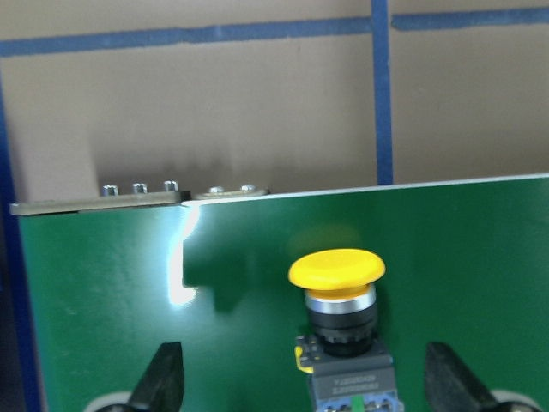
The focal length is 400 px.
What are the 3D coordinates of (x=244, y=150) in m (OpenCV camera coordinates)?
(-0.020, -0.036, 0.248)

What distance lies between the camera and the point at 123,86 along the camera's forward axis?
24.5 centimetres

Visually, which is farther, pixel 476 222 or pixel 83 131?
pixel 83 131

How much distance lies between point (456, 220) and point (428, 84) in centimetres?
10.3

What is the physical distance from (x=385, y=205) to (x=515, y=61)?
14.5 centimetres

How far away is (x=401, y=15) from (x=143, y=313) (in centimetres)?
22.3

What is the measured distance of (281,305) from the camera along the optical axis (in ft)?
0.614

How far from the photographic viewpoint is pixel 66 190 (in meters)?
0.251

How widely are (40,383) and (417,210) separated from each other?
261 millimetres

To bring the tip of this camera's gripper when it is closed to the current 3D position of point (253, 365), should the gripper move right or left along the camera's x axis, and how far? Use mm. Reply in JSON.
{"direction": "left", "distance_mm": 24}

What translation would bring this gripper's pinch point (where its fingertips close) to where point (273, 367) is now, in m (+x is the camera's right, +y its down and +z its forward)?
(-0.014, 0.019, 0.029)

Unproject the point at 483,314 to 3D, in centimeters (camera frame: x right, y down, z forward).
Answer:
(9.7, 5.0, 18.7)

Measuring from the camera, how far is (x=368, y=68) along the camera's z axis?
0.244 metres

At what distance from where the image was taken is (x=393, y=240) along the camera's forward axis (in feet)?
0.605

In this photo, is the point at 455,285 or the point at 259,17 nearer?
the point at 455,285

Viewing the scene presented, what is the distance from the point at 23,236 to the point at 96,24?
0.138m

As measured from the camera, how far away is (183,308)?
187 millimetres

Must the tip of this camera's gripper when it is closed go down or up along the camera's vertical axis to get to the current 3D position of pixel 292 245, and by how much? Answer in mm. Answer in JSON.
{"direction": "up", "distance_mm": 40}

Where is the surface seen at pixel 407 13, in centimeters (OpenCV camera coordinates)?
(7.9, -11.8, 24.1)

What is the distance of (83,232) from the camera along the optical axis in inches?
7.24

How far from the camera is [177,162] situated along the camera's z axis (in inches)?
9.81

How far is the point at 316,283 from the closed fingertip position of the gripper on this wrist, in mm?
28

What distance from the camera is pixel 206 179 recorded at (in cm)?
25.0

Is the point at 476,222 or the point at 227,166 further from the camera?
the point at 227,166

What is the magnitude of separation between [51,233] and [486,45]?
0.869 feet
